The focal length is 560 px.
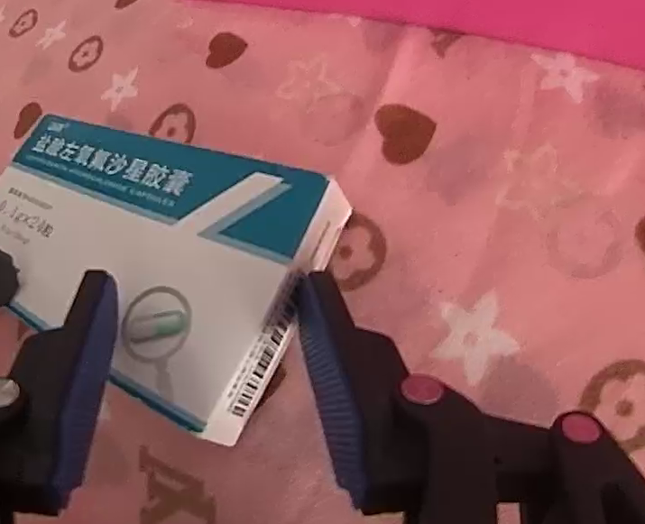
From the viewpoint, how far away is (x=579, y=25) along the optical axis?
0.421ft

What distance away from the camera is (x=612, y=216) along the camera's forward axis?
0.393ft

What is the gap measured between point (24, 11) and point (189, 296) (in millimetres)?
242

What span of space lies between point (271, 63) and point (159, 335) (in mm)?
101

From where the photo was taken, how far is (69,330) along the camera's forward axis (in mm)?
91

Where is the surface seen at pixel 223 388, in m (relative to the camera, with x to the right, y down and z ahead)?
(-0.020, 0.027, 0.114)

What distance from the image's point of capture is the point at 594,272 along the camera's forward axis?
0.117m

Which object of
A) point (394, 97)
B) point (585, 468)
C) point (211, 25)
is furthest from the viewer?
point (211, 25)

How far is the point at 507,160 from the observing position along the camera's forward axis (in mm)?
135

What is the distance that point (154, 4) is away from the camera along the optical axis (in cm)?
21.5

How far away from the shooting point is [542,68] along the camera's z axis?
142 millimetres

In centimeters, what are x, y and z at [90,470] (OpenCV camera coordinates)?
(-5.8, 5.9, 13.4)

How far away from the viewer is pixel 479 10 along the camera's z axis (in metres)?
0.143

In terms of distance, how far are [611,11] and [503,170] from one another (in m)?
0.050

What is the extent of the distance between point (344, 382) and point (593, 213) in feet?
0.245

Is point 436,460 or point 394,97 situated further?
point 394,97

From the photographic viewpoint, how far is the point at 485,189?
13.4cm

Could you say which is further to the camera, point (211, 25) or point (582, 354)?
point (211, 25)

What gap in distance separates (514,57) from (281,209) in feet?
0.271

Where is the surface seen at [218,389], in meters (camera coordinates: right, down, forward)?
(-0.021, 0.027, 0.114)

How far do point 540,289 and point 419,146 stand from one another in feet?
0.169

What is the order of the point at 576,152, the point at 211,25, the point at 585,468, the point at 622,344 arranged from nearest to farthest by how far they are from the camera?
the point at 585,468 < the point at 622,344 < the point at 576,152 < the point at 211,25
